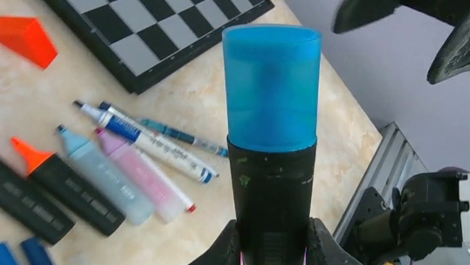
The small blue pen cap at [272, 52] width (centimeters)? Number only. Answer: 2.5
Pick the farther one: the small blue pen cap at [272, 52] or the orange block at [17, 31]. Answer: orange block
